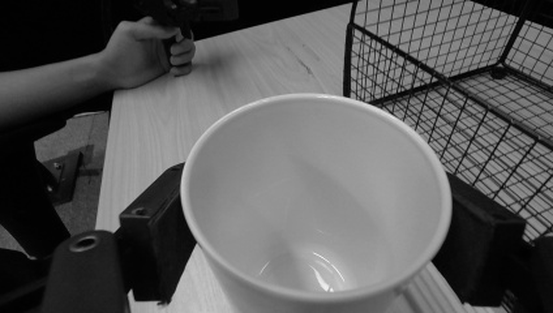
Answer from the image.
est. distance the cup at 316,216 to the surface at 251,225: 0.030 meters
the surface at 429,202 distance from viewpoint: 0.075 meters
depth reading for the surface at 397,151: 0.086 meters
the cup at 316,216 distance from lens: 0.126 meters
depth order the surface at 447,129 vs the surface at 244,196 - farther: the surface at 447,129
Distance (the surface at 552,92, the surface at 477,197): 0.334 meters
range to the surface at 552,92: 0.292 meters
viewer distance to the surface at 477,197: 0.069 meters
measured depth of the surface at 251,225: 0.113 meters
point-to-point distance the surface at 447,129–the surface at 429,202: 0.243 meters
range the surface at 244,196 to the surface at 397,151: 0.054 meters
